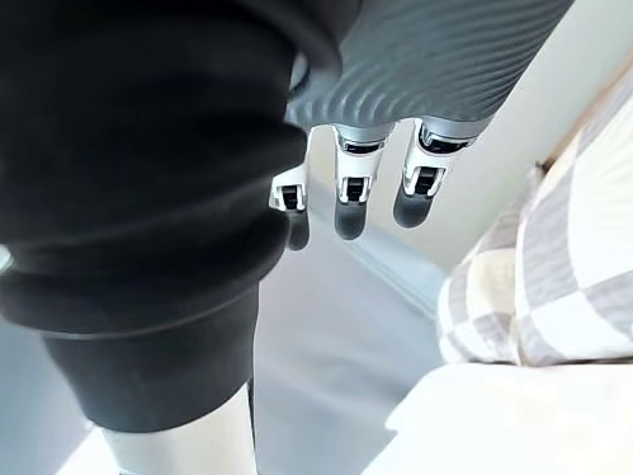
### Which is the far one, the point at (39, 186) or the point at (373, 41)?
the point at (373, 41)

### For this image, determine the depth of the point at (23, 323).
5.8 cm

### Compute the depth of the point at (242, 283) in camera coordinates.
6.3 cm

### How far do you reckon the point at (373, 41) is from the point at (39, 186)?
6.5 cm

